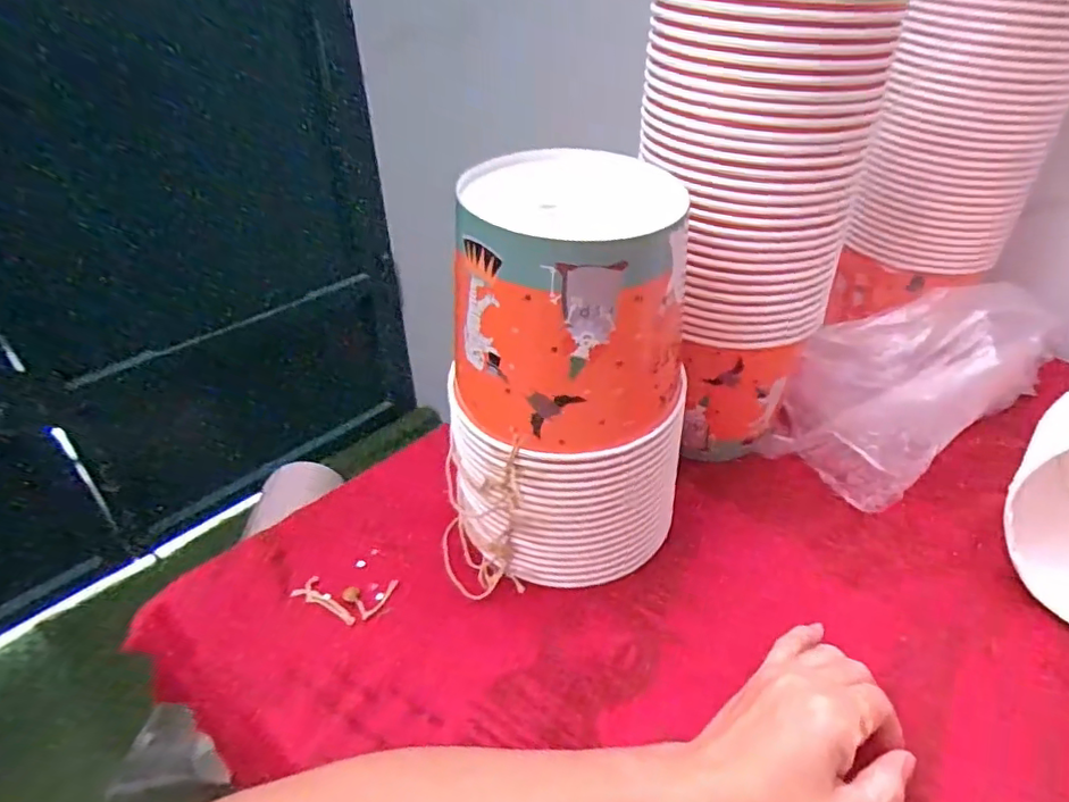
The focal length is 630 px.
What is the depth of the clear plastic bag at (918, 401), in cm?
57.5
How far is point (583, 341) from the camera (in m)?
0.349
